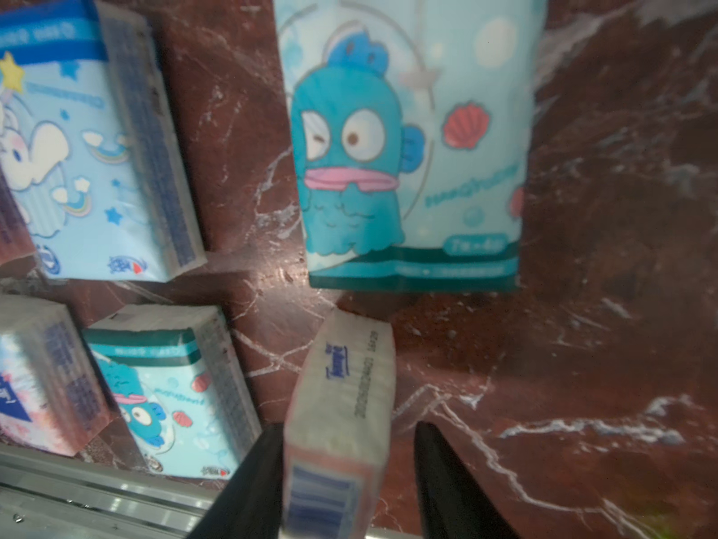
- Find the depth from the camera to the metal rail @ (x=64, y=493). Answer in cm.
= 24
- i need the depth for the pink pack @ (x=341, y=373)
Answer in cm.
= 9
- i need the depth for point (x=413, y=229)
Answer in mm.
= 71
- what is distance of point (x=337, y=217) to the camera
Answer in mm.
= 73
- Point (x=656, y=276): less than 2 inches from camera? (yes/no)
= No.
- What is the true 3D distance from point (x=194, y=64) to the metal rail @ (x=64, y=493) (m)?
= 0.33
